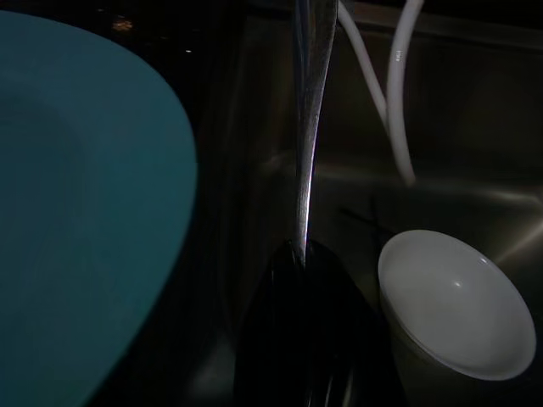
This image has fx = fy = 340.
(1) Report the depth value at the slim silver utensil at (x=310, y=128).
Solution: 9.9 centimeters
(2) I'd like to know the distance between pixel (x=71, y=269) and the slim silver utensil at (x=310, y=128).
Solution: 7.7 centimeters
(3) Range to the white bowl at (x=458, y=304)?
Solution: 35.5 centimeters
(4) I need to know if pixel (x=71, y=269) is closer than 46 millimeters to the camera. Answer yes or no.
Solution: no
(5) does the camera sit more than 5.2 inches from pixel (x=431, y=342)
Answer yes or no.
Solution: yes
